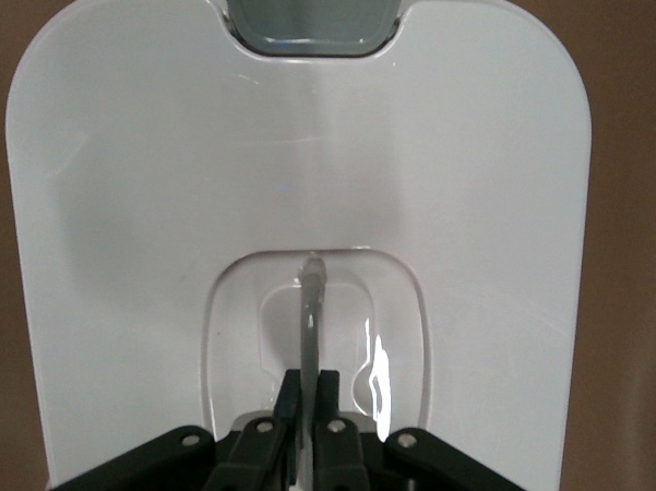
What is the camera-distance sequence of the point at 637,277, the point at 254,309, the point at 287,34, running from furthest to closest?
1. the point at 637,277
2. the point at 254,309
3. the point at 287,34

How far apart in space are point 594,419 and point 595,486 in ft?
0.274

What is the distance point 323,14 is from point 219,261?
0.318 feet

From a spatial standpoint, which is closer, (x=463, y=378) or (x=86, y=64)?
(x=86, y=64)

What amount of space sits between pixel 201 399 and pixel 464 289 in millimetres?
117

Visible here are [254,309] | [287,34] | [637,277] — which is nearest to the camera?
[287,34]

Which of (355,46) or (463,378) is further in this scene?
(463,378)

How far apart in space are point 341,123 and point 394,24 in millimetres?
40

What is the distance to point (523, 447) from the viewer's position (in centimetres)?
18.5

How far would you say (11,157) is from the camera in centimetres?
15.6

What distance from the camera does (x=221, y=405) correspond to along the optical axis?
17.6 centimetres

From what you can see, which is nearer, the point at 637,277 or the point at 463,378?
the point at 463,378

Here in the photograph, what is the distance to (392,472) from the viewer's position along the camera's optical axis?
0.350 ft

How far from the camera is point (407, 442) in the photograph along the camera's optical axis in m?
0.108

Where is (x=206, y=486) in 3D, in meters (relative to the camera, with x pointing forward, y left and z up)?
(0.089, 0.026, -0.051)

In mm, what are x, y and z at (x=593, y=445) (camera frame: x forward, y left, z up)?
(467, -301, -228)

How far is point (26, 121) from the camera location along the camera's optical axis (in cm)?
15.3

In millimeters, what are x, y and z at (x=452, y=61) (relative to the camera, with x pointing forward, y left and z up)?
(157, -46, 69)

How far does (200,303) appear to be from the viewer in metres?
0.168

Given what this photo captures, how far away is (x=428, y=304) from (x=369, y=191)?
5.3cm

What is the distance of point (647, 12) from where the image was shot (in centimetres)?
39.2

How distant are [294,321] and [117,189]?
83 millimetres

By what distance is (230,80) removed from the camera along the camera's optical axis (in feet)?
0.503
